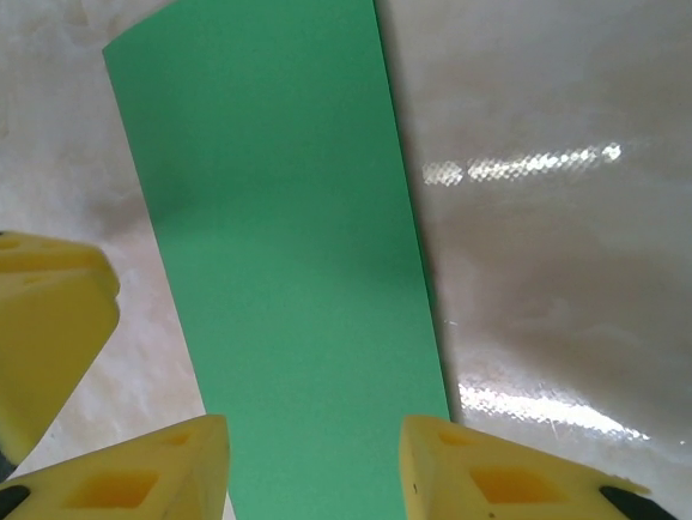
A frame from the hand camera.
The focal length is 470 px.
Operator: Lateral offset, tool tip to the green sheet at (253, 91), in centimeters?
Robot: 1.7 cm to the left
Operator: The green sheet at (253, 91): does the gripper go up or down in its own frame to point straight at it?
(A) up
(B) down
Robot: (A)
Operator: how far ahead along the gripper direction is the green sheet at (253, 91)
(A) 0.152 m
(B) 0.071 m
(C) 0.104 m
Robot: (B)
